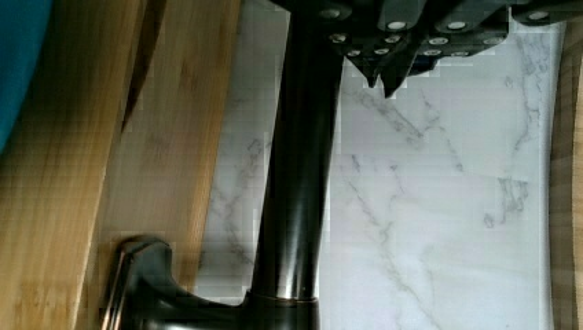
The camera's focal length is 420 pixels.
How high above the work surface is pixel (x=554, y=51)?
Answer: roughly 0.000 metres
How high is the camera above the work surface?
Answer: roughly 0.223 metres
